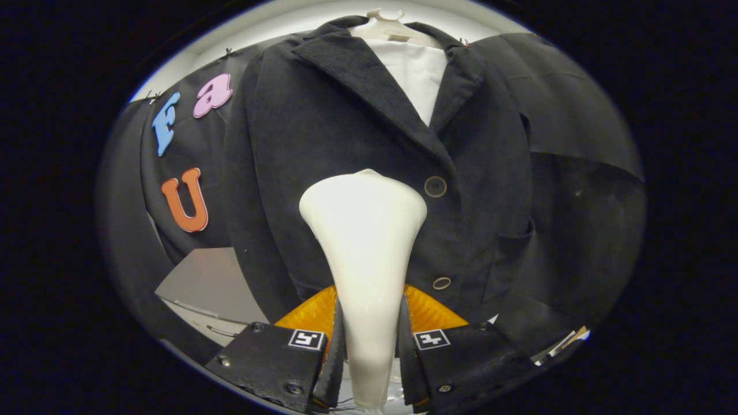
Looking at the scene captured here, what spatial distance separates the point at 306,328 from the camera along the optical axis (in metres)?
0.076

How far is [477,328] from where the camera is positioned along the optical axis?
62mm

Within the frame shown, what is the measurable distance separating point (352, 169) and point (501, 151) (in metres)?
0.165

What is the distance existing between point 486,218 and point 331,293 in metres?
0.175

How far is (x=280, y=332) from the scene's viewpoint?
0.061m

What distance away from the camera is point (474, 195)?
0.564ft

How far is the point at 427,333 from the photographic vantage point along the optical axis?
0.218 ft

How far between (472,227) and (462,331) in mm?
139

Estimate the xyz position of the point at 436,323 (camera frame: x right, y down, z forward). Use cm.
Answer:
(3.5, 7.3, 8.1)

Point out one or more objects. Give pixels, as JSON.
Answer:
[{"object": "pocket", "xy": [510, 253]}, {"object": "white shirt", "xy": [416, 74]}, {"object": "jacket", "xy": [346, 127]}, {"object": "white hanger", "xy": [387, 26]}]

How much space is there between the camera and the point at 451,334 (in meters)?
0.063

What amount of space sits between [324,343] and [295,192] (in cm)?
13.9

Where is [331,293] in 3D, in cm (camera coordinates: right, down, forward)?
(-3.1, 7.0, 12.1)

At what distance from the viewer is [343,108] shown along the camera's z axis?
0.141m

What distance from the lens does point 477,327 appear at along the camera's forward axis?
63mm
